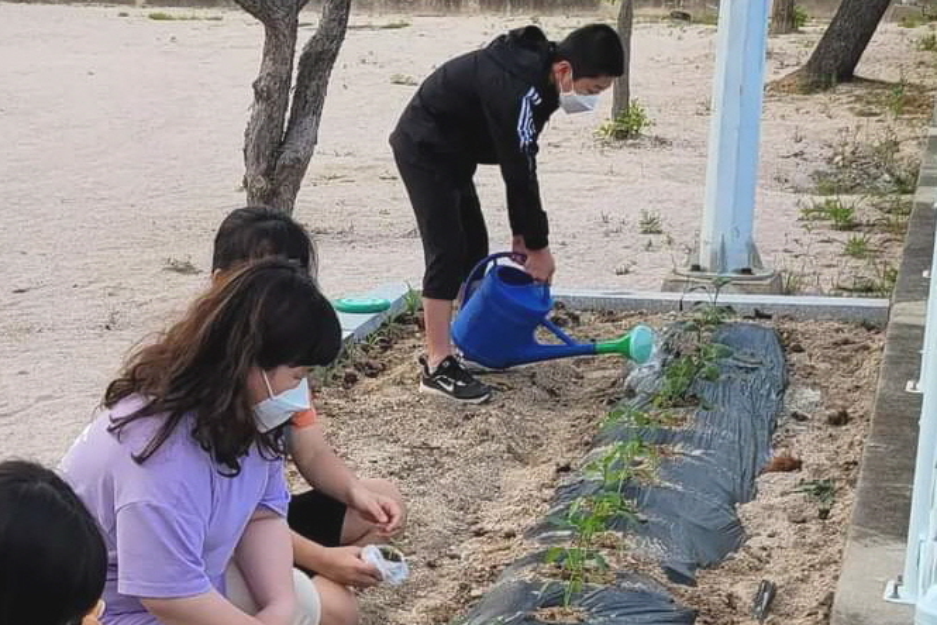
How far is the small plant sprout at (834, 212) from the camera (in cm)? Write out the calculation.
Endpoints: (800, 214), (857, 214)
True size ≈ 30.0 cm
Size in the image = 857 − 800 = 57 px
Focal length ≈ 1680 px
Depth = focal length × true size ÷ size in the image = 1680 × 30.0 ÷ 57 = 884.2 cm
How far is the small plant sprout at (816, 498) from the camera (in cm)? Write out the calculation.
Endpoints: (800, 482), (830, 515)
True size ≈ 12.0 cm
Size in the image = √((830 − 800)² + (515 − 482)²) = 45 px
Depth = focal length × true size ÷ size in the image = 1680 × 12.0 ÷ 45 = 448.0 cm
